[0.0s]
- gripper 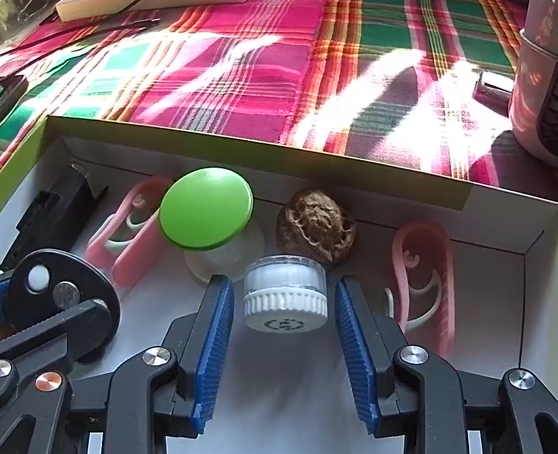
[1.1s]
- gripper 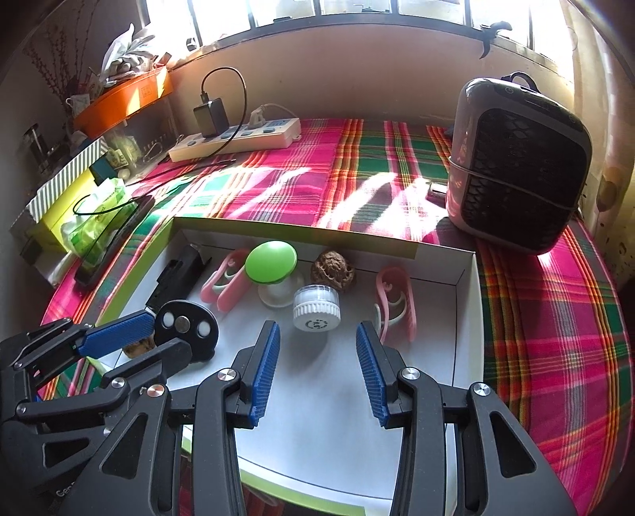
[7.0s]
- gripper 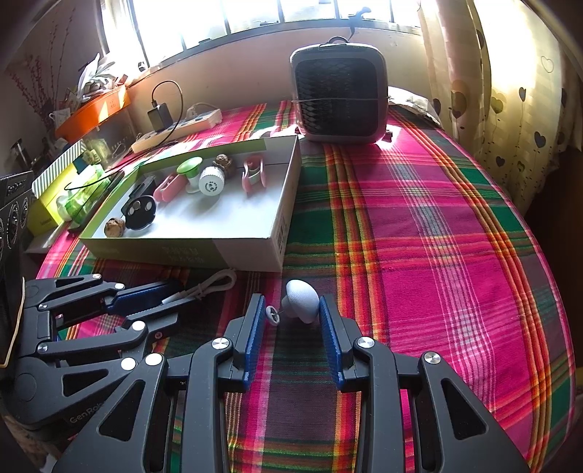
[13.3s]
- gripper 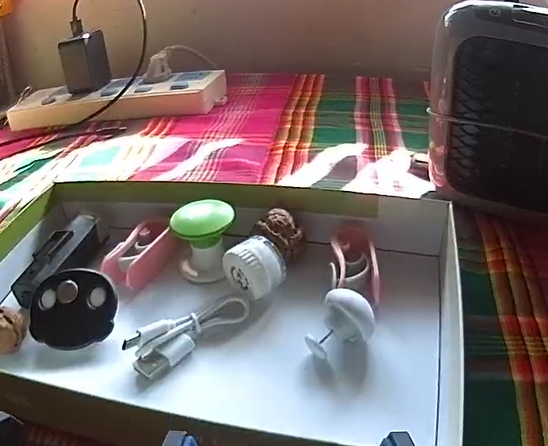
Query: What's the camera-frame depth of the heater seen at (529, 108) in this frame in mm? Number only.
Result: 238
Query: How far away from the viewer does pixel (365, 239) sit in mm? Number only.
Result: 242
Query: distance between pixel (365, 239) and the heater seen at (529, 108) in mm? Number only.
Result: 120
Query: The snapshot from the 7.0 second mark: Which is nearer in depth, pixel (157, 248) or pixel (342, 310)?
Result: pixel (342, 310)
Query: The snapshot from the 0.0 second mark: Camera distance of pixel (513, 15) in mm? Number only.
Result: 241
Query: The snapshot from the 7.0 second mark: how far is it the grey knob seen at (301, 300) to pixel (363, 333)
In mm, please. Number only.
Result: 43
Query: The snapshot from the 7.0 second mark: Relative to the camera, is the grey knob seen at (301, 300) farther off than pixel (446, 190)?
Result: nope
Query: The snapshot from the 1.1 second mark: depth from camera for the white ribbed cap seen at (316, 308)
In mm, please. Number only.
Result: 127
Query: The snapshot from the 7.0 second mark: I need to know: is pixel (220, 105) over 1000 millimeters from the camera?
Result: nope
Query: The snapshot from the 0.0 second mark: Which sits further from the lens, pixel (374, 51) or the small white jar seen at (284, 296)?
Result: pixel (374, 51)
